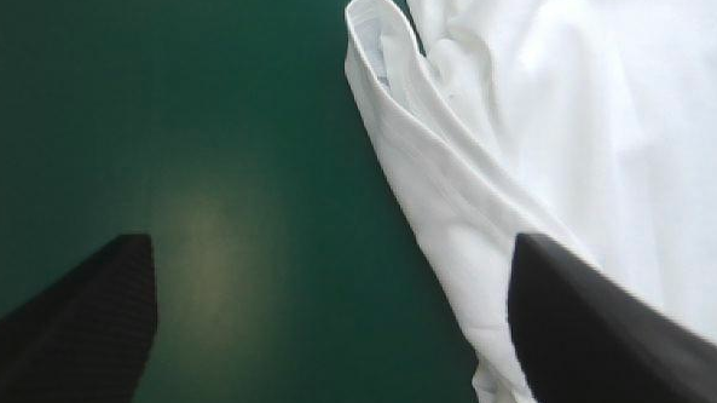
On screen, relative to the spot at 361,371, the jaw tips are higher.
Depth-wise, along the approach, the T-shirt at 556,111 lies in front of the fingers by 177 millimetres.
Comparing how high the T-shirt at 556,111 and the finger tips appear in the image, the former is higher.
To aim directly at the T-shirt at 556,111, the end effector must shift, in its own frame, down.
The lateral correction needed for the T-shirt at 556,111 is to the right.
